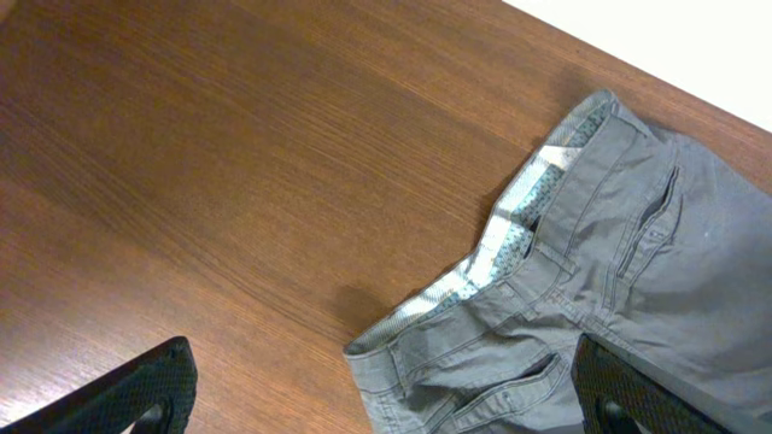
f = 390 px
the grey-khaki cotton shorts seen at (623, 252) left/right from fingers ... Right by 249 mm
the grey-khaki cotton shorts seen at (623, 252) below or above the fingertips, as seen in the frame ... Above
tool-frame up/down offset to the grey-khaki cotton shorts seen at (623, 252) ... Down by 142 mm
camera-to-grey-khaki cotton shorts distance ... 412 mm
